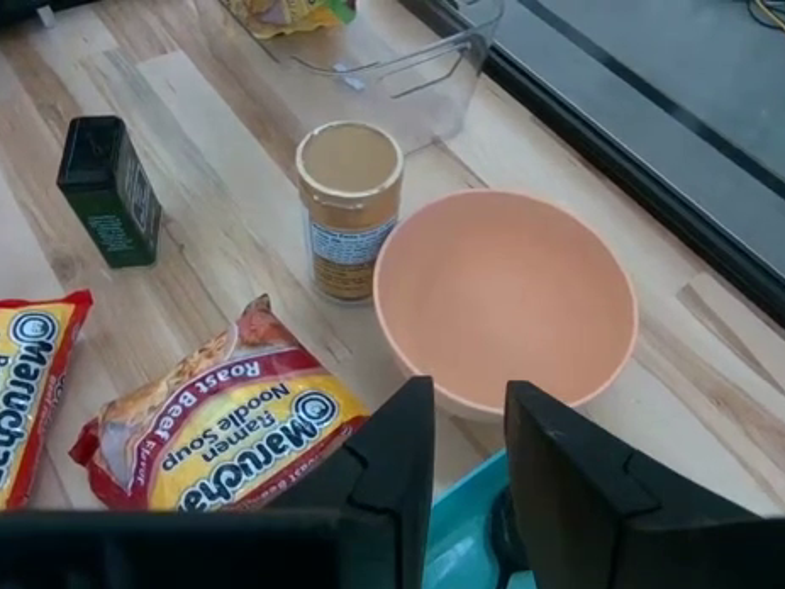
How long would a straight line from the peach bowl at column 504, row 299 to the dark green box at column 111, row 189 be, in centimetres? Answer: Around 24.9 cm.
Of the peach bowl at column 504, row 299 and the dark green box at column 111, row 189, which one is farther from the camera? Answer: Farther: the peach bowl
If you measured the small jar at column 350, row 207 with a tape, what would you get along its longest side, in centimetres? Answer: Maybe 11.3 cm.
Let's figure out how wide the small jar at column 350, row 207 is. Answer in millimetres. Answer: 49 mm or so.
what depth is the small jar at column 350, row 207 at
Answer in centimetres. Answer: Estimated at 28.9 cm.
